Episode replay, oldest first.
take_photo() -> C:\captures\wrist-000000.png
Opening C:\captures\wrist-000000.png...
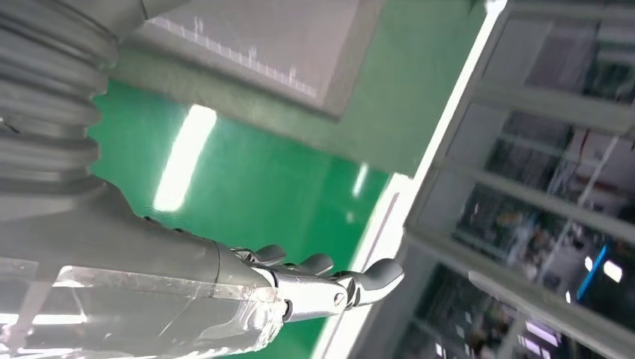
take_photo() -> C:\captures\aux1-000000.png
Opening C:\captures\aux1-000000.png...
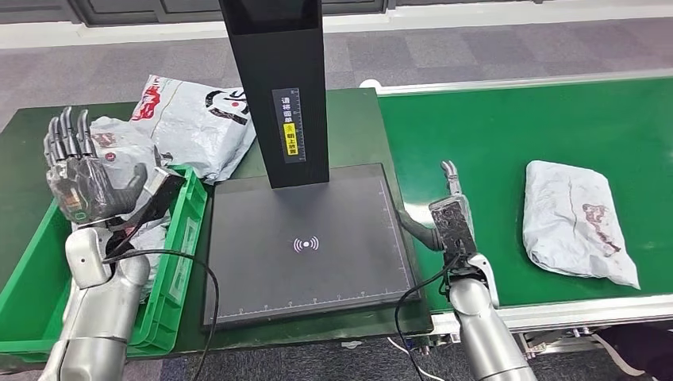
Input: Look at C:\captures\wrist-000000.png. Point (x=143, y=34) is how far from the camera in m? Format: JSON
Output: {"answer_m": 0.200}
